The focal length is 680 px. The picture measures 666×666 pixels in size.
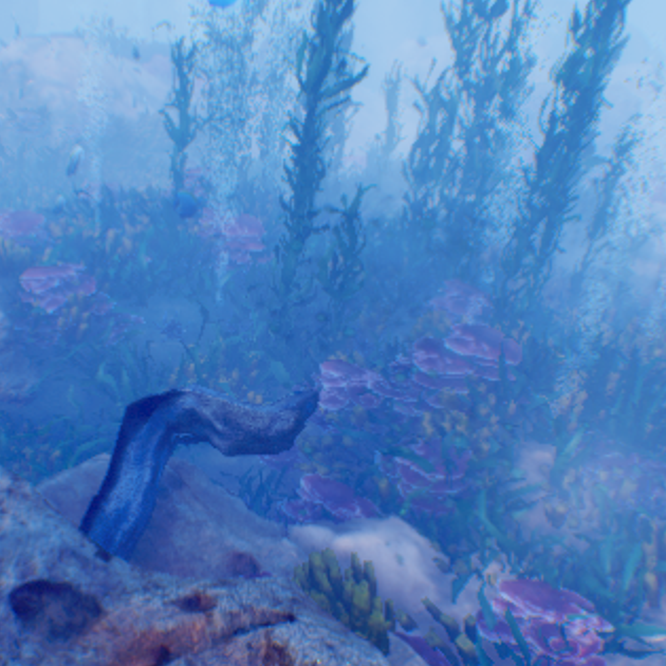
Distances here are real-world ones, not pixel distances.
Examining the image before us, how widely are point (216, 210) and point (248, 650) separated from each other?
11.1 m

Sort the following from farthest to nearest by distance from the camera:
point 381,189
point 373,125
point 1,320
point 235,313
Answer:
point 373,125, point 381,189, point 235,313, point 1,320

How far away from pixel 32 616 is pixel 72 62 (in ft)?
70.6

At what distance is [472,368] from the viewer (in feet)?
32.6

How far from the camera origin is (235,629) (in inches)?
158

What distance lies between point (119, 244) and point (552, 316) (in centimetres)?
836

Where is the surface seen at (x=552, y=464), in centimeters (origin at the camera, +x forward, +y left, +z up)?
(867, -269, -168)

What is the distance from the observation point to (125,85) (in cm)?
2282

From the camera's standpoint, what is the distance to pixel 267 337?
12073 millimetres

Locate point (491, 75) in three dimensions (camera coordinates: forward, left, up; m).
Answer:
(12.53, -2.63, 4.36)

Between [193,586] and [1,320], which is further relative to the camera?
[1,320]

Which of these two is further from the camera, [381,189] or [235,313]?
[381,189]

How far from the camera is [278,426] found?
6583 mm

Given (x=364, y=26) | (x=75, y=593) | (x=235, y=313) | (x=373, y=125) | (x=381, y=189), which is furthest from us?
(x=364, y=26)

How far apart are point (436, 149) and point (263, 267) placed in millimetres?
4032

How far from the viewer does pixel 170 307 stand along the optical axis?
39.8ft

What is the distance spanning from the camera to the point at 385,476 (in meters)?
9.25

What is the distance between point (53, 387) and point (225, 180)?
19.0 ft

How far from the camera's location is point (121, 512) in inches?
237

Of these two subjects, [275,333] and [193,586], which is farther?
[275,333]

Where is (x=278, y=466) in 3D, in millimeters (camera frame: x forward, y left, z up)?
(9996, 861, -2032)

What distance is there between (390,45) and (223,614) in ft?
140

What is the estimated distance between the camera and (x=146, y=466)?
637 centimetres
